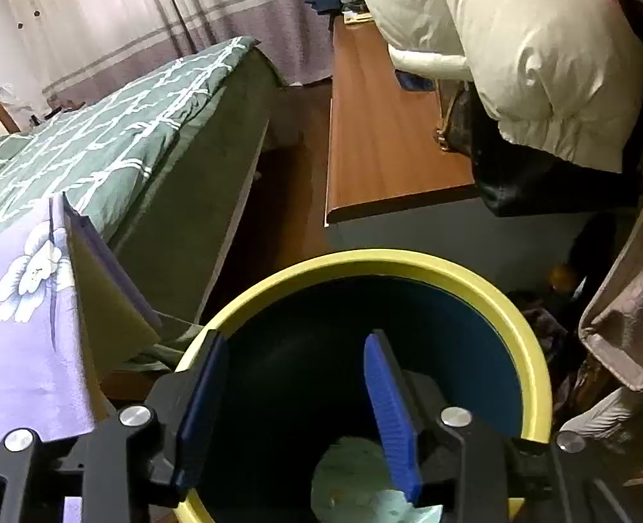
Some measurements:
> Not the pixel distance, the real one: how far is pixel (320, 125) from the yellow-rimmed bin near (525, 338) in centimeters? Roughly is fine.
Roughly 209 centimetres.
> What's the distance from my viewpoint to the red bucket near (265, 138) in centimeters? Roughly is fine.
No red bucket in view.
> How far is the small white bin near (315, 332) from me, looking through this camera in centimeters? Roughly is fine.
No small white bin visible.
